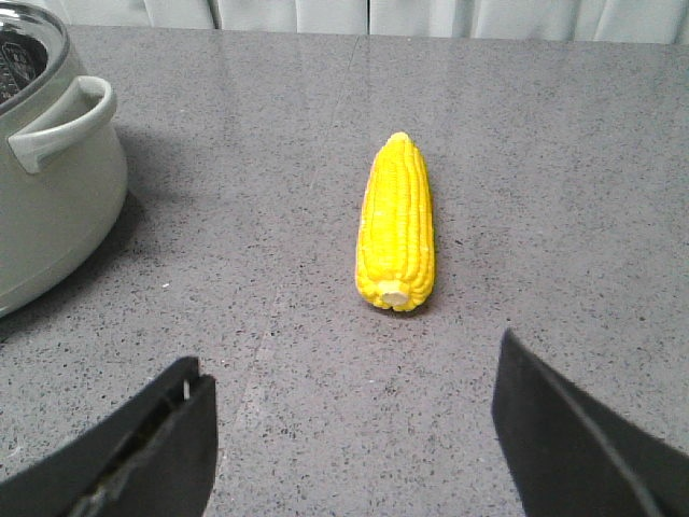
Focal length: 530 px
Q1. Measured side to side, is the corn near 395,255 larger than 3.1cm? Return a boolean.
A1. true

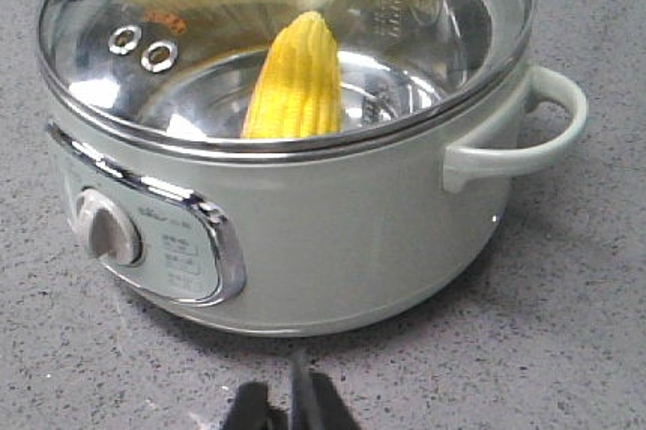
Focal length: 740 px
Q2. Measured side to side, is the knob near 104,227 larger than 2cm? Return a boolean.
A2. true

